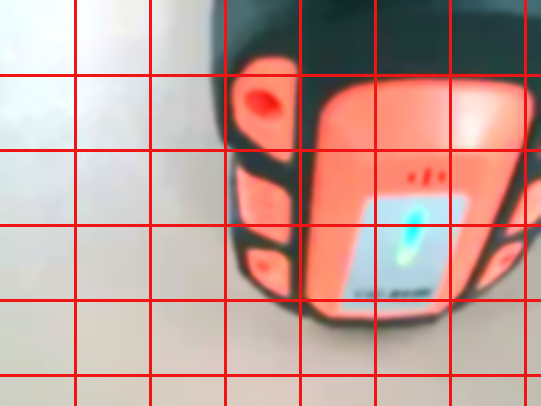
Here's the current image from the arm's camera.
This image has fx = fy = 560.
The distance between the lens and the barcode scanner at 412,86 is 0.075 meters.
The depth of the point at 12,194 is 0.175 meters.
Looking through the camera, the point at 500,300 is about 0.153 meters away.
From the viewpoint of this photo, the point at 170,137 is 0.171 meters away.
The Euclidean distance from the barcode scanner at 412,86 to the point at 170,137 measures 0.109 meters.
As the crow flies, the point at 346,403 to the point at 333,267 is 0.066 meters.
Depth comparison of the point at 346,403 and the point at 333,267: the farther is the point at 346,403.
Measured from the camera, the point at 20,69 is 0.180 meters away.
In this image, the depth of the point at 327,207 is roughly 0.093 meters.
